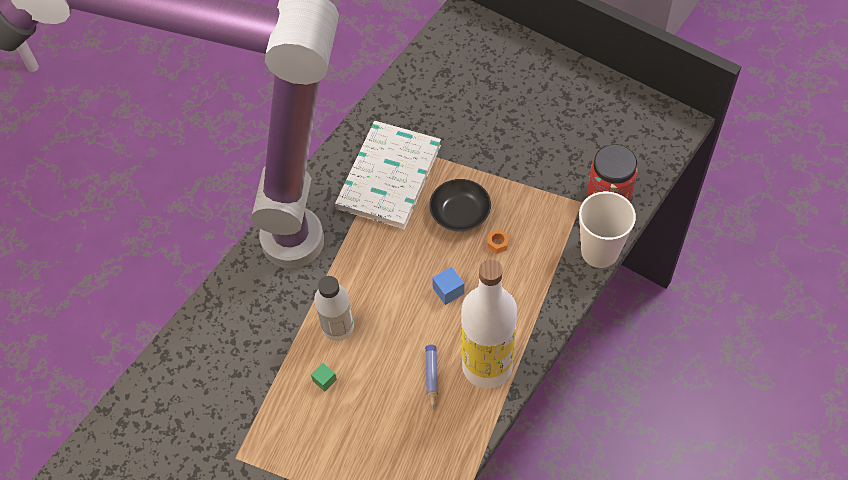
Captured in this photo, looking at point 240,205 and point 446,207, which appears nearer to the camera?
point 446,207

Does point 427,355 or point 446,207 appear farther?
point 446,207

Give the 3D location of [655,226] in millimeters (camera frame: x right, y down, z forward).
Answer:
(468, -27, 2283)

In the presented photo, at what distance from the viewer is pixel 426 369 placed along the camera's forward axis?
5.548 feet

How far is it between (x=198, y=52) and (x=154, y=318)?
74.0 centimetres

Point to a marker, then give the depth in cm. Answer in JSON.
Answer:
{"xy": [431, 373], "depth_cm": 168.3}

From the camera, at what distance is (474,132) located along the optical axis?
1.923m

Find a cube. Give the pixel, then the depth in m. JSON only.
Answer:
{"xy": [448, 285], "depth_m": 1.735}

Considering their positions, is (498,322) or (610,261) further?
(610,261)

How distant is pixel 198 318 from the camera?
69.40 inches

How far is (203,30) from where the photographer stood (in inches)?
54.75

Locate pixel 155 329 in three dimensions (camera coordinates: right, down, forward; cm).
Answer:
(-58.0, 19.3, 244.0)

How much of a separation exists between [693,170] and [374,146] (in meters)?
0.603

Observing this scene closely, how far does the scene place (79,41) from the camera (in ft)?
9.369

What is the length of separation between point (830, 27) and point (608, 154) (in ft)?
4.286

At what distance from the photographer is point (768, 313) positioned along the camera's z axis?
7.903 feet

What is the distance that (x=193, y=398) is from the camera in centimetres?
169.5

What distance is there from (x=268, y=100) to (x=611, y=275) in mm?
1232

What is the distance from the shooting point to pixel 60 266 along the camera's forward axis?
99.49 inches
